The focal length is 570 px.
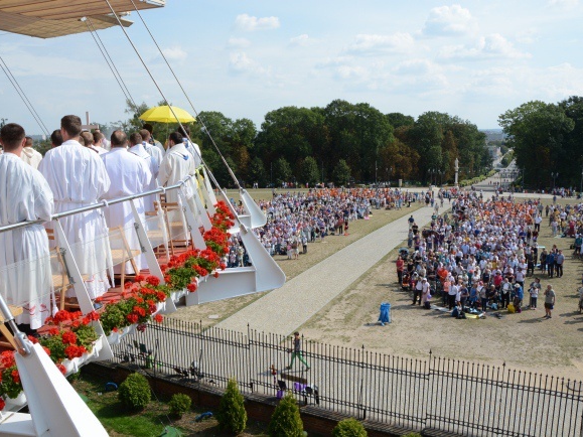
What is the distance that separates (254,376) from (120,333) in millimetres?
11069

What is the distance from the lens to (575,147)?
72867mm

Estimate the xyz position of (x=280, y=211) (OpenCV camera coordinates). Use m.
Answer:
(-0.89, -0.52, 45.27)

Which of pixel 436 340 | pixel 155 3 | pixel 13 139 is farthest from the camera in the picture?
pixel 436 340

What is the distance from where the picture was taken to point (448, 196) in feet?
197

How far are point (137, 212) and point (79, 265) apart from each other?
1204 mm

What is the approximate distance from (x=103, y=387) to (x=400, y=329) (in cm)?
1050

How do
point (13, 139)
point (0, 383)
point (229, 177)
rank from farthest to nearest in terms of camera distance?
1. point (229, 177)
2. point (13, 139)
3. point (0, 383)

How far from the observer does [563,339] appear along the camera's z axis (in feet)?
65.4

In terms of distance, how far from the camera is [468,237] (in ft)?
103

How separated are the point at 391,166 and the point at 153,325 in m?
65.1

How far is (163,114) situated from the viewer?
39.8 ft

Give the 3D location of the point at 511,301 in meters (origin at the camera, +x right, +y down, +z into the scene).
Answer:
(9.06, 3.43, 23.64)

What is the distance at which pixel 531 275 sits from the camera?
2832 cm

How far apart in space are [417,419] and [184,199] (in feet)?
28.2

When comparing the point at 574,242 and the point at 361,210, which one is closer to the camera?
the point at 574,242

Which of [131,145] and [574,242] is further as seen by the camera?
[574,242]

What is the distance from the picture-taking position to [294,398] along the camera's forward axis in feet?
47.6

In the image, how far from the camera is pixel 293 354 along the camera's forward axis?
15.8 metres

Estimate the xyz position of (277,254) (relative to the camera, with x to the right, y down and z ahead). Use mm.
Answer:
(-857, 2165, 34460)

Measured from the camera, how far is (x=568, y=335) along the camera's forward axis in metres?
20.3

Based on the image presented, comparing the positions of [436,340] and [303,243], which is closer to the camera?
[436,340]

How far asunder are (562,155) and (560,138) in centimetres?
235
